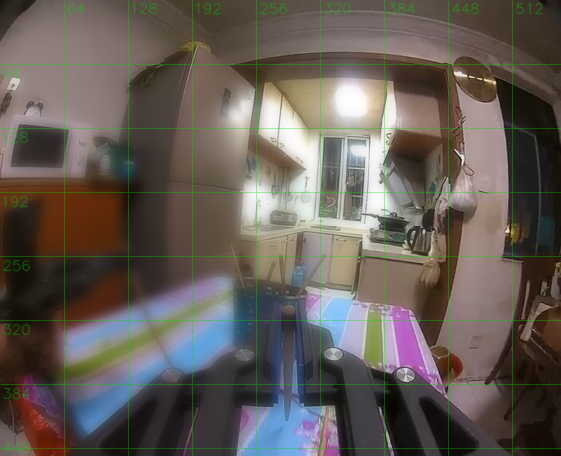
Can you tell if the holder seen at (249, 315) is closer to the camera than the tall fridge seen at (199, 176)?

yep

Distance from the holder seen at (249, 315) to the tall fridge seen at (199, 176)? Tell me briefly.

Somewhere around 811 millimeters.

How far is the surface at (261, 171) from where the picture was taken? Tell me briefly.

3019 millimeters.

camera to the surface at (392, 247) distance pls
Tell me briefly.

Looks like 1719 millimeters.

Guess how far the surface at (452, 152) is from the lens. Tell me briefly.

Roughly 1135 millimeters.

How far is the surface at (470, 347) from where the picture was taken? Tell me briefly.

It's about 1032 millimeters away.

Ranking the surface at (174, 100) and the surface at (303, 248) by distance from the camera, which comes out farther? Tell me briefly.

My answer is the surface at (303, 248).

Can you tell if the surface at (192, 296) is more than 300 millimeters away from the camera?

yep

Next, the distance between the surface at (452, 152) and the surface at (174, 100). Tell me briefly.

That's roughly 1561 millimeters.

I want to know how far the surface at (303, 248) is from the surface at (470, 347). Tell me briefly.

roughly 2405 millimeters

